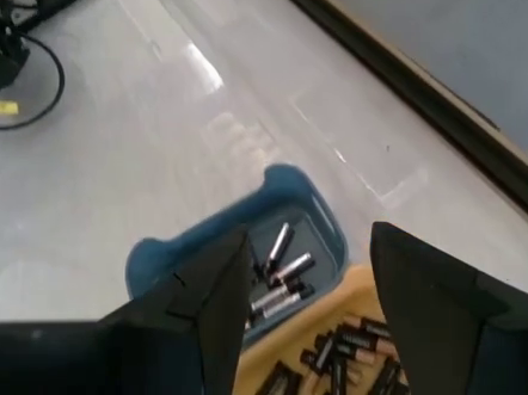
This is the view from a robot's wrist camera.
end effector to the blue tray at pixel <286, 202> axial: 0.208 metres
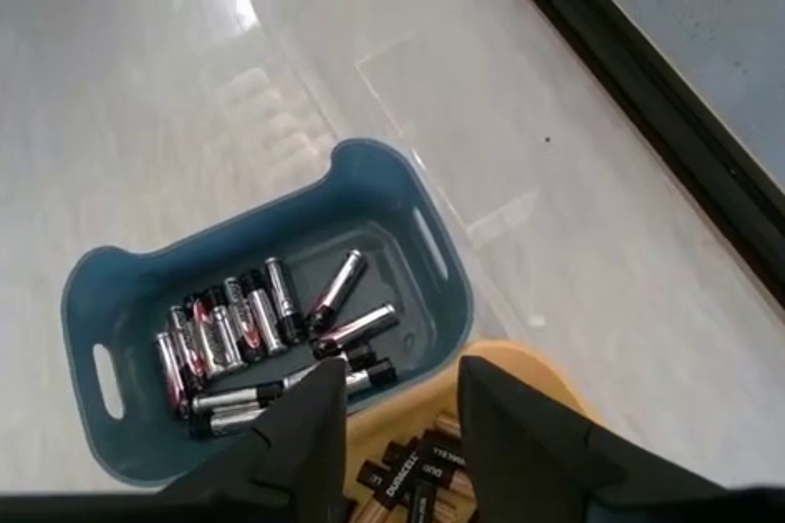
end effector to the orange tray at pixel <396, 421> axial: 0.102 metres
